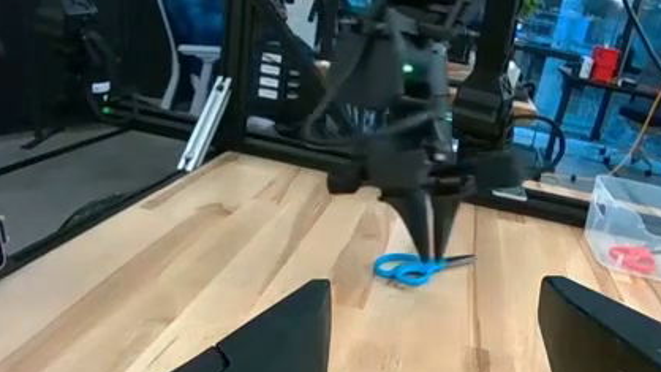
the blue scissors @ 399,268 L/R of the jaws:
left
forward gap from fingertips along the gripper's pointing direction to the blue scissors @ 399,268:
37 cm
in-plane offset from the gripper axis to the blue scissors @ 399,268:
left: 1 cm, down: 17 cm
